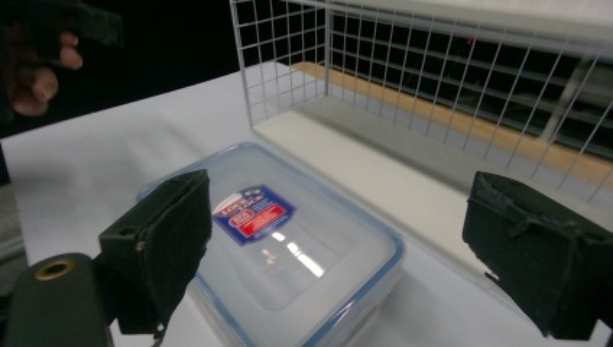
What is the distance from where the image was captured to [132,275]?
62 millimetres

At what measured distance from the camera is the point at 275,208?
0.234 m

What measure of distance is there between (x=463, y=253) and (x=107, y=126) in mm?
510

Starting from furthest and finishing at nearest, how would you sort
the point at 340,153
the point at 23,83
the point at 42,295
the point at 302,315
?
the point at 340,153 → the point at 23,83 → the point at 302,315 → the point at 42,295

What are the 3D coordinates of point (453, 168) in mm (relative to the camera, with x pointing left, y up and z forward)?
(-172, 6, 366)

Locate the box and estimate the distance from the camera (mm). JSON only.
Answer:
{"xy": [282, 239], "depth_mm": 211}

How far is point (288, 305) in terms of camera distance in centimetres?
17.5

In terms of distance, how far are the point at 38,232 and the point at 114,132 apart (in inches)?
7.85

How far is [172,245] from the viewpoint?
7.1 centimetres

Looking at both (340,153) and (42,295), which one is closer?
(42,295)

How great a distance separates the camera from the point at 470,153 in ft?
1.303

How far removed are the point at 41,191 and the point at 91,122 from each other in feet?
0.559

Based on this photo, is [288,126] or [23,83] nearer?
[23,83]

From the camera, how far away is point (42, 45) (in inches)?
10.70

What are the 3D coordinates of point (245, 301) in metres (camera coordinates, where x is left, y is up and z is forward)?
(0.034, -0.073, 0.178)

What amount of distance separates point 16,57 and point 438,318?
41.8 cm

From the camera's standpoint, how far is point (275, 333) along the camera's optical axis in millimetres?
163

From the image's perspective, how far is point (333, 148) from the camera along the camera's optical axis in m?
0.403
